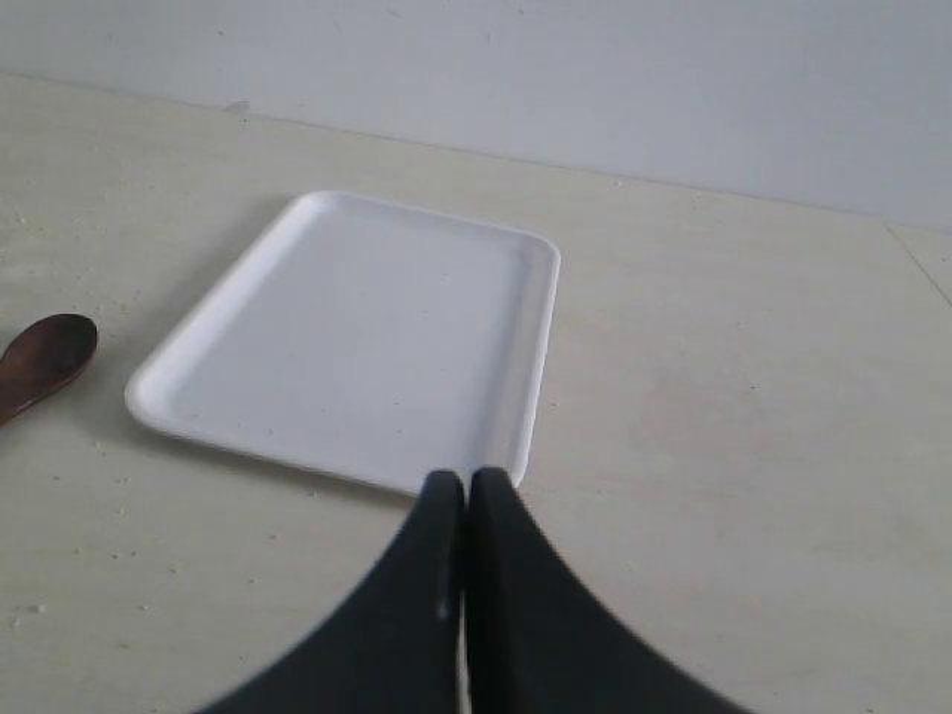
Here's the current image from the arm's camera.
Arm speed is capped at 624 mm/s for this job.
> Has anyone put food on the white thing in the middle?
No, it is empty.
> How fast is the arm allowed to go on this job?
624 mm/s
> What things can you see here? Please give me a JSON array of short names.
["white tray", "dark brown spoon", "light wooden table", "black gripper fingers", "pale wall"]
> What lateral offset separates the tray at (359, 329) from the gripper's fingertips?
6.3 cm to the left
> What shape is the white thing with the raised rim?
Rectangle with rounded corners
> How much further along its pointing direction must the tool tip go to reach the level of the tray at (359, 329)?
30.0 cm
